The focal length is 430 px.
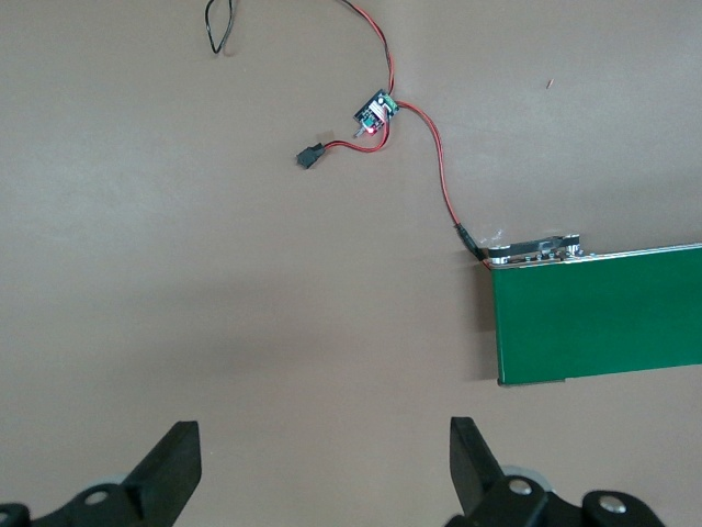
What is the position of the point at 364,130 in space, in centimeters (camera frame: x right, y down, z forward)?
(1.3, -18.0, 55.4)

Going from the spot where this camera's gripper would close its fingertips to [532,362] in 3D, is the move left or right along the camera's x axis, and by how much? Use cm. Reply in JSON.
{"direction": "right", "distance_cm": 23.3}

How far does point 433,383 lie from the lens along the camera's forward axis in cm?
60.9

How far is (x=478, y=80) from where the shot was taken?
544mm

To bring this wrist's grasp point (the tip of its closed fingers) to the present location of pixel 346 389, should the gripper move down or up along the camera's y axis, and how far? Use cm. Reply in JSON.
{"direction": "down", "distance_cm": 11.2}

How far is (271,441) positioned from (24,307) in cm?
40.4

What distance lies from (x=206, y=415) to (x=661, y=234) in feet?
2.257

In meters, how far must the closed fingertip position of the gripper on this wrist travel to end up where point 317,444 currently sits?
0.507

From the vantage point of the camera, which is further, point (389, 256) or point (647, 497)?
point (647, 497)

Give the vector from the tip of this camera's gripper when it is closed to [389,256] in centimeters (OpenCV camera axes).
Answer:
(5.9, -7.8, 41.8)

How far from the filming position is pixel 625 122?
1.795 feet

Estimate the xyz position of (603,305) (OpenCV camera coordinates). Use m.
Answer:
(0.304, 0.046, 0.515)

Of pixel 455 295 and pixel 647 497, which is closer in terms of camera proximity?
pixel 455 295

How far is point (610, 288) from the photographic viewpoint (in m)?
0.512

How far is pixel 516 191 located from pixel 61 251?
2.071ft

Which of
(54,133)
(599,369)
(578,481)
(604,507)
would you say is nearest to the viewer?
(604,507)

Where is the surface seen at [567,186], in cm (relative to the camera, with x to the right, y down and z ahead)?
(28.3, -10.9, 56.2)

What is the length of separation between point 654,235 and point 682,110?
16.2 cm

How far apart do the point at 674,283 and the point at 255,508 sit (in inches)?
25.89

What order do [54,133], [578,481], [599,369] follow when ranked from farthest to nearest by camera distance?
[578,481] > [54,133] > [599,369]

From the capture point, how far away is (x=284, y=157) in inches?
22.23

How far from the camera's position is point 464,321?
59.4cm

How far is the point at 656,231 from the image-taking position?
568 millimetres

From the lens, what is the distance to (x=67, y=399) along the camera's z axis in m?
0.626

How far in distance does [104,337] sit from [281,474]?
0.329 m

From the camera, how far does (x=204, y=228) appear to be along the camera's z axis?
1.909ft
